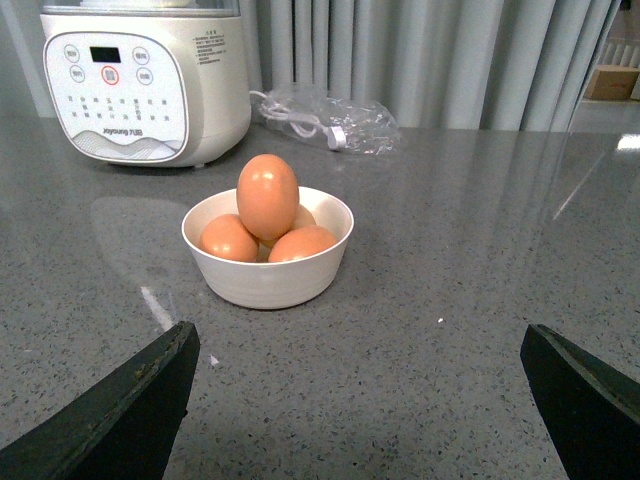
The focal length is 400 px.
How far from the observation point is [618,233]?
37.1 cm

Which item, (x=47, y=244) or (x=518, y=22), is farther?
(x=518, y=22)

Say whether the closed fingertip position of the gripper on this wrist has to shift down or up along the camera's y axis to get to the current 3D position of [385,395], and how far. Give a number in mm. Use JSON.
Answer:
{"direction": "down", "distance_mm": 57}

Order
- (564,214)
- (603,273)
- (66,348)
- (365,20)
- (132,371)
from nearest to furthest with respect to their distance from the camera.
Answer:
(132,371), (66,348), (603,273), (564,214), (365,20)

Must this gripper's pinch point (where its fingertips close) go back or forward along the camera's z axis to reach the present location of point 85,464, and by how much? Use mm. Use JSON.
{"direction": "back", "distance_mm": 38}

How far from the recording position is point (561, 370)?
0.277ft

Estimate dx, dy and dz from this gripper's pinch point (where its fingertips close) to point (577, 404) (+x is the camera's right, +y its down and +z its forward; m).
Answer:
(0.045, 0.010, -0.020)

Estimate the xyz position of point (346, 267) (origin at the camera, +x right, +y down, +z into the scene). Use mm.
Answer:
(20, 18, 316)

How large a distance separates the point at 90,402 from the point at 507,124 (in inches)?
30.32

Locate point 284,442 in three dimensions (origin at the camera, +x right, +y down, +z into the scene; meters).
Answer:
(-0.017, 0.094, 0.187)

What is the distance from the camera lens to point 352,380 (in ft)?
0.72

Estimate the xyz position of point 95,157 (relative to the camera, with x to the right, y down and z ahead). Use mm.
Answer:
(-259, -100, 453)

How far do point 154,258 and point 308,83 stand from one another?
17.60 inches

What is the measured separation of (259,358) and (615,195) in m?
0.45

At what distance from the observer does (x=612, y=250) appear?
344 mm

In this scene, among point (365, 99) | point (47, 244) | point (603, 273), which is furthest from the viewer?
point (365, 99)

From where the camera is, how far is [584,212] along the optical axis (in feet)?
1.35

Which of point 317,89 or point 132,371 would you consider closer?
point 132,371

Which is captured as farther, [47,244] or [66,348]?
[47,244]

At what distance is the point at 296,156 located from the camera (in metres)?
0.55

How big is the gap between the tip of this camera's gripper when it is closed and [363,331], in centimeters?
15.6

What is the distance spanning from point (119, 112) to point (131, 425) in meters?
0.43

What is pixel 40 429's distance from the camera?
0.07 metres

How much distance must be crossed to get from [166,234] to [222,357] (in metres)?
0.17

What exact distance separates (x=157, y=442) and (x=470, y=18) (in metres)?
0.72

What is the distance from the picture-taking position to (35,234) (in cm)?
35.5

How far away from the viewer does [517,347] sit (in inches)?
9.54
